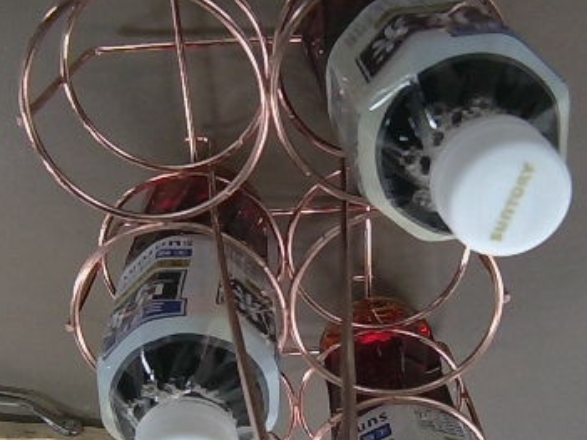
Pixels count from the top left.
pixel (452, 179) distance from lens: 19 cm.
pixel (51, 194) observed depth: 42 cm.
pixel (494, 109) observed depth: 20 cm.
line length pixel (495, 193) to pixel (452, 179): 1 cm.
more remote of pixel (495, 193) and pixel (14, 176): Pixel (14, 176).
pixel (358, 49) depth value: 25 cm.
pixel (92, 221) distance from viewpoint: 43 cm.
